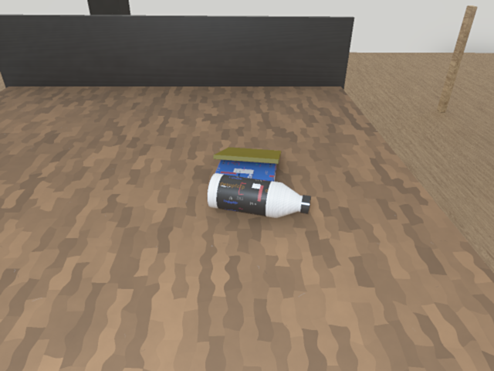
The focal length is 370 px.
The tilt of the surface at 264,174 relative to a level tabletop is 0°.
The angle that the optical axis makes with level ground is 32°.
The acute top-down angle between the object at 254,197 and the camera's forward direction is 75°.
